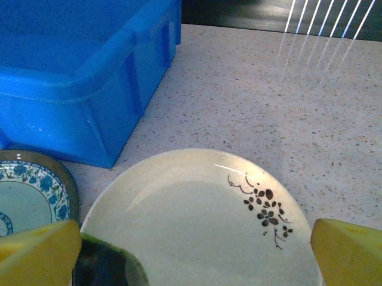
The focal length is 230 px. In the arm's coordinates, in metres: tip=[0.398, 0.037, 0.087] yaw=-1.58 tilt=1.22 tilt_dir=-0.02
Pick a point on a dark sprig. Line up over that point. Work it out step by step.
Dark sprig: pixel (268, 218)
Spot straight below the gripper: (192, 281)
Error right in the image ≈ 0.057 m
Error up in the image ≈ 0.041 m
Image right, in the arm's axes = (cos(yaw), sin(yaw)) = (cos(-1.58), sin(-1.58)) = (-0.009, -1.000)
Image up, in the arm's axes = (-sin(yaw), cos(yaw)) = (1.000, -0.009)
Move = error right * image right + error up * image up = 0.057 * (-0.009, -1.000) + 0.041 * (1.000, -0.009) = (0.040, -0.057) m
Target = tip + move = (0.398, 0.037) + (0.040, -0.057) = (0.438, -0.020) m
Distance to move = sqrt(0.040^2 + (-0.057)^2) = 0.070 m
Lined up before moving (within 0.02 m)? 0.070 >= 0.02, so no
